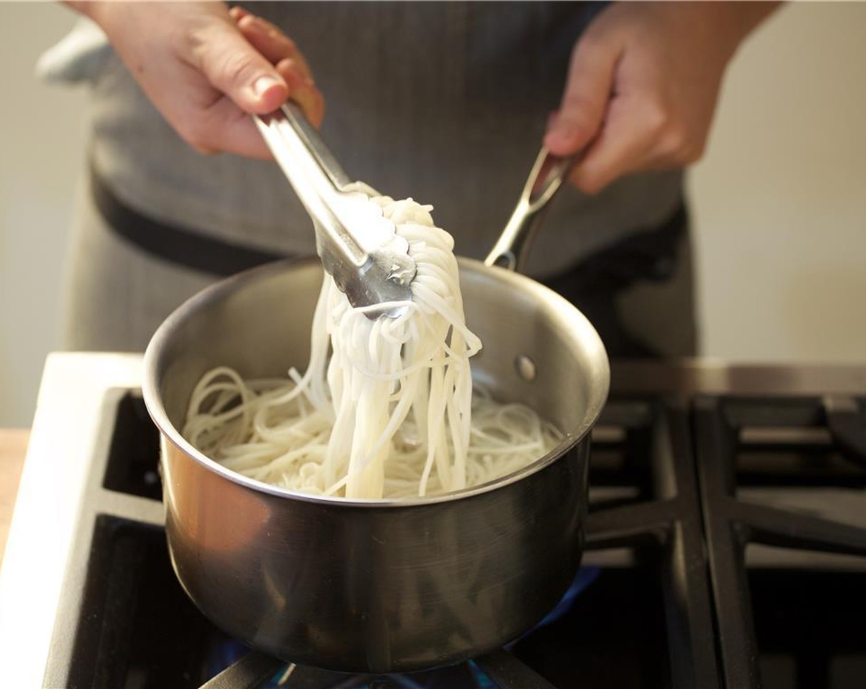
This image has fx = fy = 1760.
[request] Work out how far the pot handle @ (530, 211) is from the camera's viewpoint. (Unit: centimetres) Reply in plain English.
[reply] The distance from the camera to the pot handle @ (530, 211) is 86.1 cm.
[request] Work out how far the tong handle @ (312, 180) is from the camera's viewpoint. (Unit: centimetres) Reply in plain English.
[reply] The distance from the camera to the tong handle @ (312, 180) is 76.9 cm.
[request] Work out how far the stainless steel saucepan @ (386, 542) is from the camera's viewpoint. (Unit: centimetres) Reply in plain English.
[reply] The distance from the camera to the stainless steel saucepan @ (386, 542) is 68.2 cm.
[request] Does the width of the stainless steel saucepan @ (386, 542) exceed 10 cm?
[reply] Yes
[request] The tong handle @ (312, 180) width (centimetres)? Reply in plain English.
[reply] The real-world width of the tong handle @ (312, 180) is close to 2.3 cm.
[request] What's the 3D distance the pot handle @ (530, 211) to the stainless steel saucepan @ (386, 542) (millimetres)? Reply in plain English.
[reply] From the pot handle @ (530, 211) to the stainless steel saucepan @ (386, 542) it is 238 mm.
